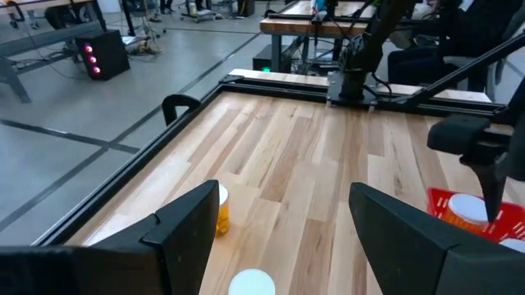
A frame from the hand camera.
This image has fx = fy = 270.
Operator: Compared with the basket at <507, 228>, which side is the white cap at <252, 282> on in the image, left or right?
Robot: left
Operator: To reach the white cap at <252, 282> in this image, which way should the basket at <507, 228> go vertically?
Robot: down
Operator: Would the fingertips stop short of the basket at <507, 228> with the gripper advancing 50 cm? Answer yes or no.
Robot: no
